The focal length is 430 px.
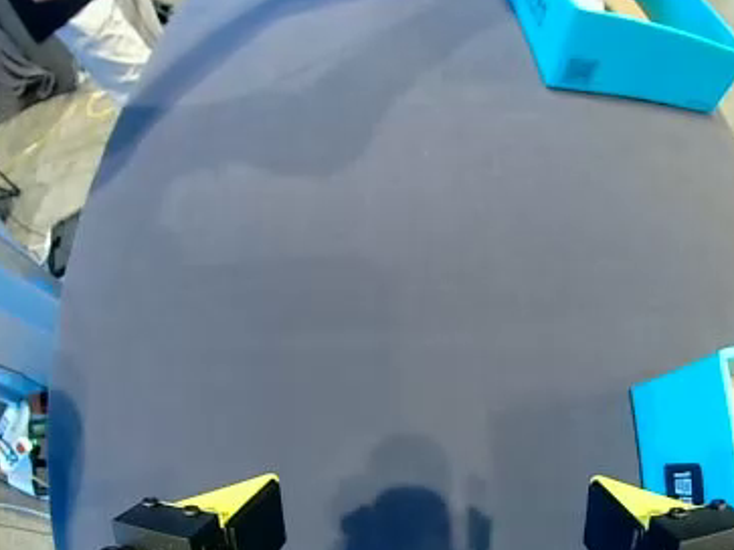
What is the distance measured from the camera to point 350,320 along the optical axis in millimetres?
395

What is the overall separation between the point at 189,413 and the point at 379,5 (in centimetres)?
66.3

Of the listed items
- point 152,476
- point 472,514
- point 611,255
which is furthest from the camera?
point 611,255

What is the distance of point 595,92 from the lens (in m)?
0.50

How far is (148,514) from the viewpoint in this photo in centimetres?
7.2

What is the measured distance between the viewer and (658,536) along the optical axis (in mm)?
60

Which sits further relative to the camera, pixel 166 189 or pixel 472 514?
pixel 166 189

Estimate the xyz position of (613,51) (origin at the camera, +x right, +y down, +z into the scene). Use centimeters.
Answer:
(29.9, -30.4, 43.0)

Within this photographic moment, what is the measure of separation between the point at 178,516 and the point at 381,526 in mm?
296

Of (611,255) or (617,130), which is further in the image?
(617,130)

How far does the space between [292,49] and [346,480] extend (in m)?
0.58

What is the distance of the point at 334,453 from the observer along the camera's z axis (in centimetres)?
34.6

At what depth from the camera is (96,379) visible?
0.40 metres

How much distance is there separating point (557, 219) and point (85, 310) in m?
0.55

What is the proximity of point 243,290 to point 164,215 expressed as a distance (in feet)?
0.52

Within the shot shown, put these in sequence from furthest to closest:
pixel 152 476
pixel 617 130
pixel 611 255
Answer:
pixel 617 130 → pixel 611 255 → pixel 152 476

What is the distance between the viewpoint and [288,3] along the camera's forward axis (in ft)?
2.15

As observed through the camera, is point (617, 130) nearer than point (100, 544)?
No

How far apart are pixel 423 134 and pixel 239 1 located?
1.765 ft

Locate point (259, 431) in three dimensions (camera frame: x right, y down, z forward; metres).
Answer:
(-0.101, 0.138, 0.360)

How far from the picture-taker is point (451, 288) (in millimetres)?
399

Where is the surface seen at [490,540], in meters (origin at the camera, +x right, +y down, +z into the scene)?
(0.099, 0.226, 0.300)

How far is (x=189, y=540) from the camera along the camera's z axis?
64mm
